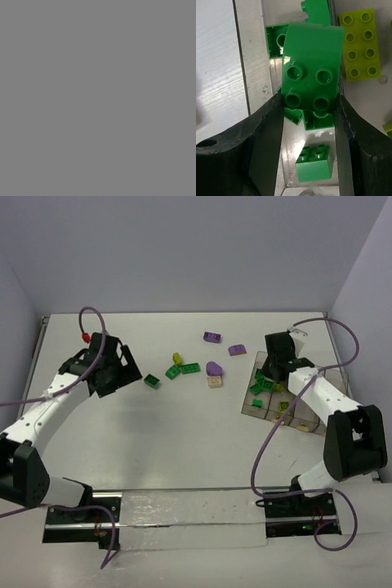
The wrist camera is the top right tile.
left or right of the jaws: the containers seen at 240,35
That's left.
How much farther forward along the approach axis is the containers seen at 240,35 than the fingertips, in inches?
2.5 in in the pointing direction.
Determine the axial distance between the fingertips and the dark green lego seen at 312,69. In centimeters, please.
Still 0.7 cm.
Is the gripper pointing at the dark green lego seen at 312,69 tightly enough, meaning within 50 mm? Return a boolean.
True
